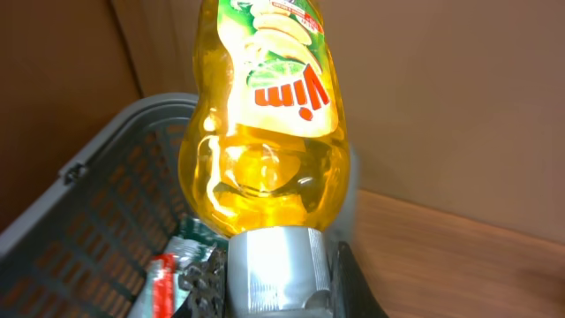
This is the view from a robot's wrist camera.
[request] Give me the range from the camera to the surface at (x=418, y=124).
[reply] 51.0 cm
[request] Give me the range from the camera to the surface at (x=17, y=18).
[reply] 30.2 cm
[request] Give me the range from the camera to the surface at (x=120, y=305).
[reply] 39.8 cm
[request] Give me the range from the camera to the surface at (x=516, y=215).
[reply] 59.0 cm
[request] Give me the range from the camera to the surface at (x=376, y=270).
[reply] 53.3 cm
[request] Give me the range from the camera to the surface at (x=496, y=66).
[reply] 40.1 cm
[request] Guess how far the surface at (x=48, y=46) is from the lens.
[reply] 33.7 cm
